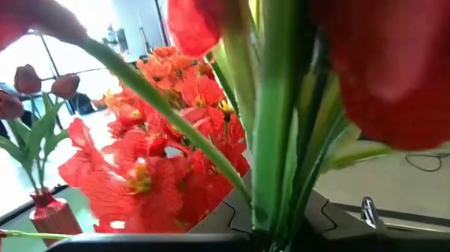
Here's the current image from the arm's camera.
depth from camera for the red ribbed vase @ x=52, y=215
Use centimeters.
About 45.7 cm from the camera.
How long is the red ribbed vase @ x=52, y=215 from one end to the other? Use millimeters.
Estimated 84 mm.
